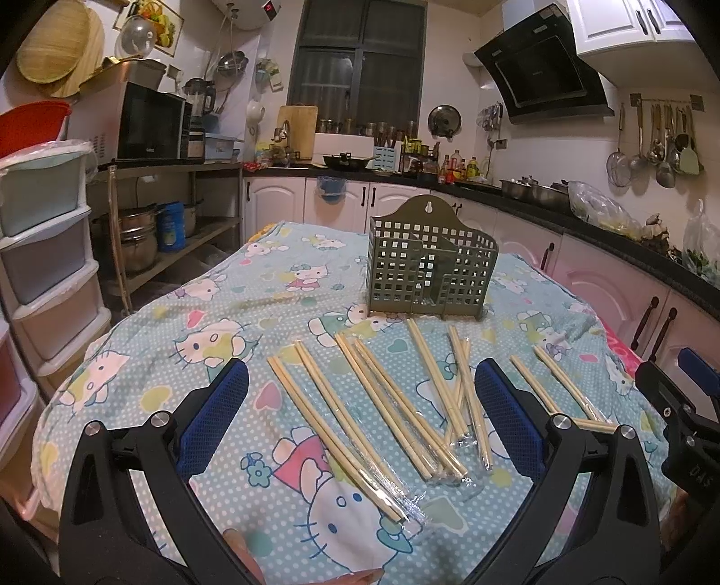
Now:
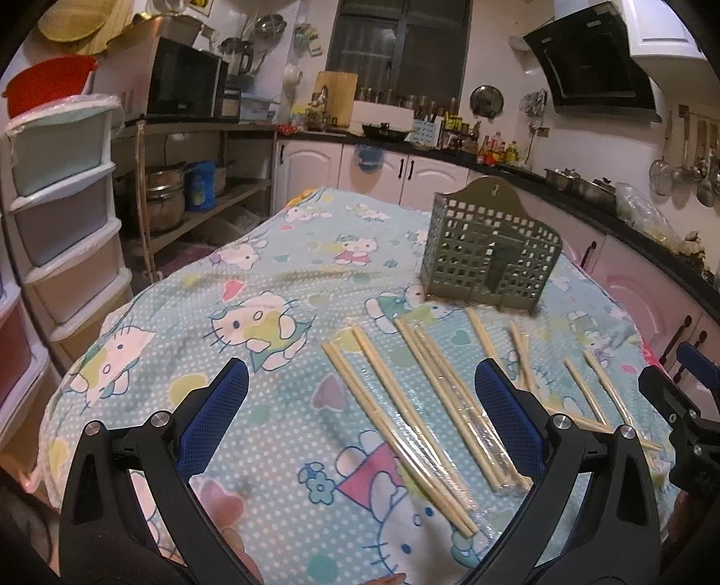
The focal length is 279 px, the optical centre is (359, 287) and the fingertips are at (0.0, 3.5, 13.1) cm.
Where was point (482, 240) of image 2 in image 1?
[415, 255]
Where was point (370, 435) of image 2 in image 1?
[302, 430]
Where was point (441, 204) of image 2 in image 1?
[376, 226]
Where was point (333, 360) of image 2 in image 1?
[276, 371]
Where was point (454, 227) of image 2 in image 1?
[388, 246]
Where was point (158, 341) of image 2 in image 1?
[132, 361]
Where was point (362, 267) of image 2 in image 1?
[309, 292]
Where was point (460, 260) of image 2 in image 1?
[396, 276]
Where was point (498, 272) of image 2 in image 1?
[438, 284]
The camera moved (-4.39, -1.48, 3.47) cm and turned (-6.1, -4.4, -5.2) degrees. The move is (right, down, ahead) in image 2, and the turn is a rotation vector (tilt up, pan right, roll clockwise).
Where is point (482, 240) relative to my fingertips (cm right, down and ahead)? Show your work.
Same point in image 1: (415, 255)
Lens distortion: too large to triangulate
Depth ≈ 30.3 cm
Right of the camera ≈ 14.6 cm
Down from the camera ≈ -5.5 cm
From the fingertips = (right, down, depth) − fingertips = (14.6, -5.5, 30.3) − (0.0, 3.5, 13.1) = (14.6, -9.0, 17.2) cm
Between the fingers? no
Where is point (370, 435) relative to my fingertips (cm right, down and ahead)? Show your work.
Same point in image 1: (302, 430)
Lens distortion: too large to triangulate
Depth ≈ 16.6 cm
Right of the camera ≈ 0.7 cm
Down from the camera ≈ 9.9 cm
From the fingertips = (right, down, depth) − fingertips = (0.7, 9.9, 16.6) − (0.0, 3.5, 13.1) = (0.7, 6.4, 3.5) cm
Between the fingers? no
